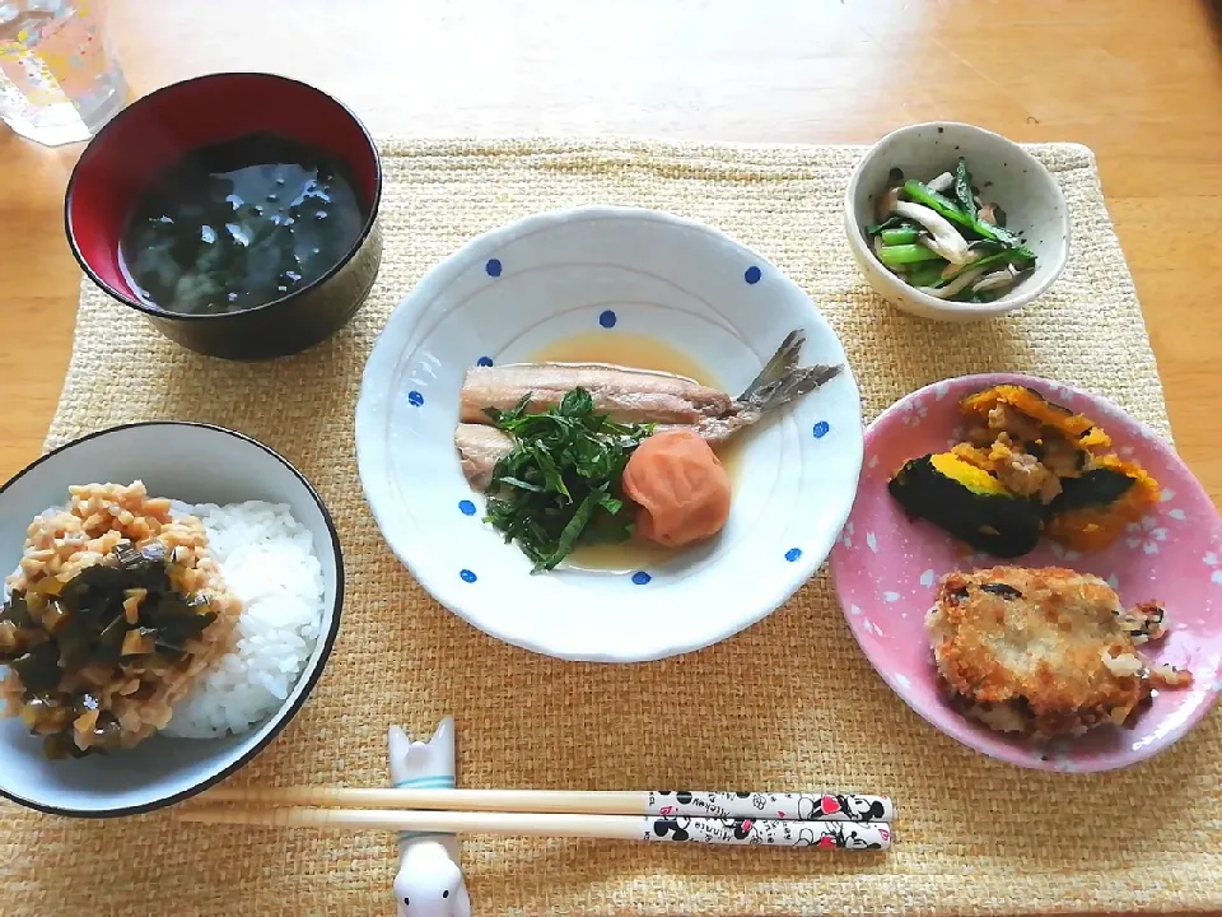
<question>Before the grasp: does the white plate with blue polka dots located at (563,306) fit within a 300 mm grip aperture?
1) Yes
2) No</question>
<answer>1</answer>
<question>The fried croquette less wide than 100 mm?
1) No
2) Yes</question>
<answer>2</answer>
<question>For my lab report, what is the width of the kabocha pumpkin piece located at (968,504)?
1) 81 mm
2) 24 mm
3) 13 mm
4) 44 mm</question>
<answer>2</answer>
